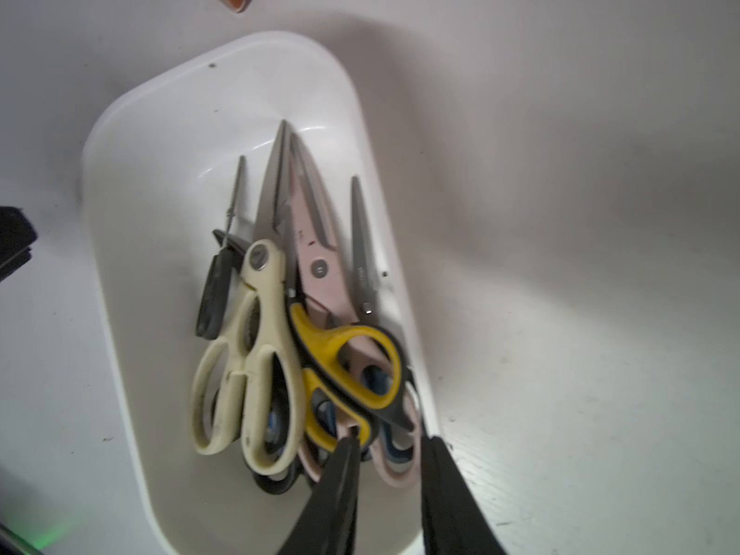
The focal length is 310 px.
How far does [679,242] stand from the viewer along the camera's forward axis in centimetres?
16.2

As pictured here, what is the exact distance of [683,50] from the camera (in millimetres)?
160

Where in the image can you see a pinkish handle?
(393, 482)

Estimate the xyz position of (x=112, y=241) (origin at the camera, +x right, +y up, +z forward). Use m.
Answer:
(-0.151, 0.020, 0.190)

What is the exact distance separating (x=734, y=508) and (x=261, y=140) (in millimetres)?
348

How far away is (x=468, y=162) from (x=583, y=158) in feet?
0.21

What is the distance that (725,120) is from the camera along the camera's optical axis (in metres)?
0.15

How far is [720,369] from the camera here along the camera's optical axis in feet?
0.53

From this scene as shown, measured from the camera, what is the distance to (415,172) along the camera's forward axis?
194 millimetres

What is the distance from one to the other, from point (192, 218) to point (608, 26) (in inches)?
11.24

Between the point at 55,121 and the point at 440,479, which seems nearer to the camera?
the point at 440,479

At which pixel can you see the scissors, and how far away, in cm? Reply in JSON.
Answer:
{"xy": [278, 336], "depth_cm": 17.3}

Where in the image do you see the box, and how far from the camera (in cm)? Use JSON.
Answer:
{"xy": [134, 201], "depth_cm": 21.0}

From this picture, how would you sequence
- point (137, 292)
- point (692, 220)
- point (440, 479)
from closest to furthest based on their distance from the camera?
1. point (440, 479)
2. point (692, 220)
3. point (137, 292)

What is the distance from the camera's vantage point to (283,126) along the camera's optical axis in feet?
0.69

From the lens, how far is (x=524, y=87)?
180mm

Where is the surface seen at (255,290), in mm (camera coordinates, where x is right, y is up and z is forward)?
(-69, -7, 192)

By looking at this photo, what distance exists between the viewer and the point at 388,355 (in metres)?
0.17

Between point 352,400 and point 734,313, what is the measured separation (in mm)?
209

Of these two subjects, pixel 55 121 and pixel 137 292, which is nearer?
pixel 137 292
